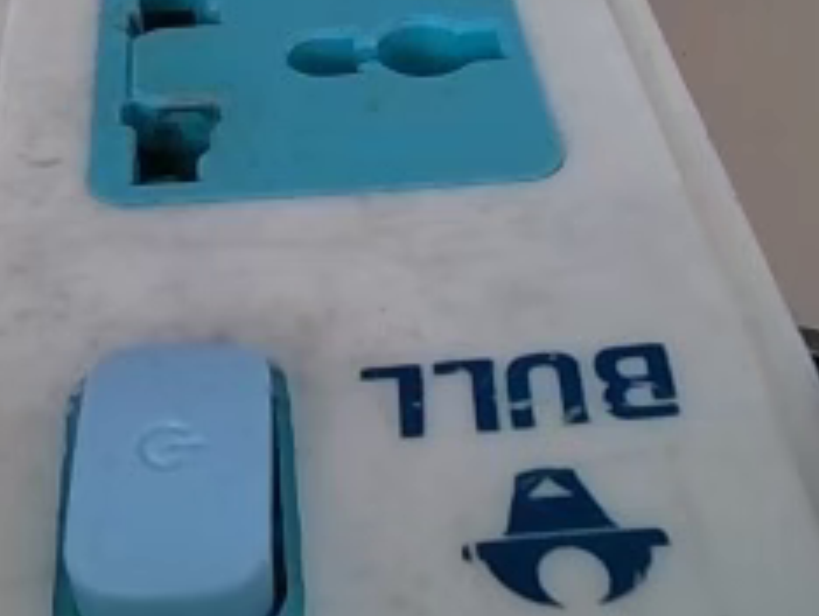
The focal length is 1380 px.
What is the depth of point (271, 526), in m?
0.07
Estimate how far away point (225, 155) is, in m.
0.10
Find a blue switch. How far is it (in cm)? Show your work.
Pixel: (173, 460)
Edges: (68, 495), (274, 495)
Size in pixels = 274 - 68 = 206 px
Actual size ≈ 1.1 cm
Distance = focal length * actual size / size in pixels = 1380 * 1.1 / 206 = 7.4 cm
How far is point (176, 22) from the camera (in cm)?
11.7
